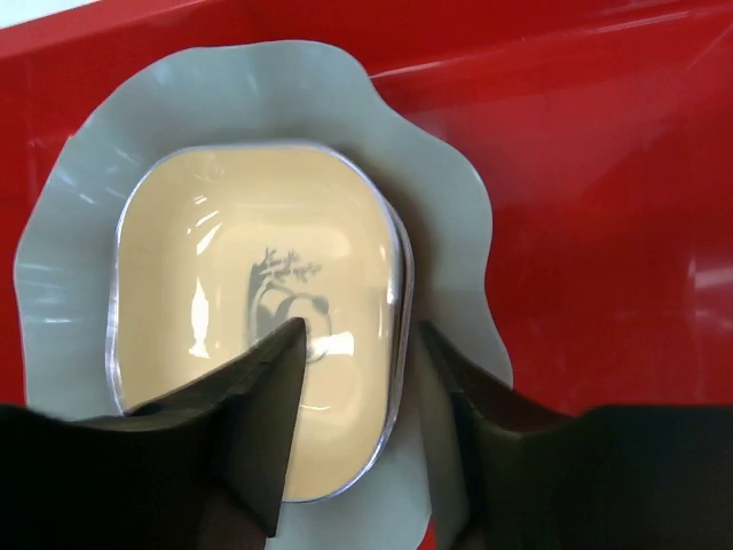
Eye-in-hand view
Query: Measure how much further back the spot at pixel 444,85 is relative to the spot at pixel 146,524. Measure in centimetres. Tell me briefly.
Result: Approximately 16.7 cm.
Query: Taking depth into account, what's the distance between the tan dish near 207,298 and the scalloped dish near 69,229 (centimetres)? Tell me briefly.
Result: 7.1 cm or so.
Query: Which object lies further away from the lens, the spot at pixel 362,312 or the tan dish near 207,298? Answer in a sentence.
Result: The tan dish near 207,298 is further away.
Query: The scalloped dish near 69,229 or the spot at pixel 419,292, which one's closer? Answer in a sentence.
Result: The spot at pixel 419,292 sits closer.
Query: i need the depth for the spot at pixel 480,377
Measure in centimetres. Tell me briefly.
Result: Roughly 9.4 cm.
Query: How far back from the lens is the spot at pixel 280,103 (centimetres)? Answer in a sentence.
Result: I'd say 18.4 cm.
